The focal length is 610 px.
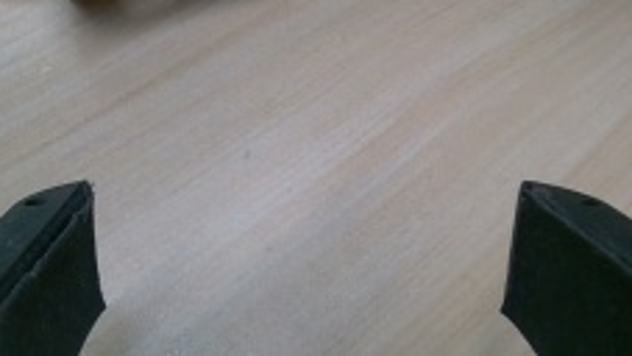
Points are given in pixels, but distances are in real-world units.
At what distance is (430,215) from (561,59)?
0.071 metres

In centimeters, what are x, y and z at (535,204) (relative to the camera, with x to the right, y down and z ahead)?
(3.3, 0.4, 9.5)

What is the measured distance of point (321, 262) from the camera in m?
0.137

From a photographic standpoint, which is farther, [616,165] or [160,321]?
[616,165]

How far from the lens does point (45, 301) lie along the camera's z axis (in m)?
0.071

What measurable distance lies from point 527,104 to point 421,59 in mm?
31

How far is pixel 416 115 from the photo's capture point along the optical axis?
0.164 meters

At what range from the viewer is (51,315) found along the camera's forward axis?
0.073 meters

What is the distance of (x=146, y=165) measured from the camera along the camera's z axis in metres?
0.139

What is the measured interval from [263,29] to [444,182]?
64mm

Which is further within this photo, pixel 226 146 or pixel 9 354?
pixel 226 146

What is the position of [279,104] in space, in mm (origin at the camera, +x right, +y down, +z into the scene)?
(-10, -19, 156)

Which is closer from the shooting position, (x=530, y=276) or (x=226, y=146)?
(x=530, y=276)

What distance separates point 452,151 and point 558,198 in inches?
2.62

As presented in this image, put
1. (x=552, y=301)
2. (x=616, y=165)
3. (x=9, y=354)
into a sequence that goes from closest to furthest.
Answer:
(x=9, y=354), (x=552, y=301), (x=616, y=165)

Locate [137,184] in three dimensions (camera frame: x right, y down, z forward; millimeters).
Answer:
(-41, 2, 136)

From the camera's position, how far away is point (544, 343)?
95mm

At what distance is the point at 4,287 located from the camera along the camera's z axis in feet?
0.204

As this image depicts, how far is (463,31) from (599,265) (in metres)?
0.115

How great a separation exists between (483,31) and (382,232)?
0.250ft

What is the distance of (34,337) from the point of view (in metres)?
0.068

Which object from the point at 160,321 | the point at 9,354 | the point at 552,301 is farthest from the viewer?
the point at 160,321

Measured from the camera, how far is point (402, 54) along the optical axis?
0.174 meters
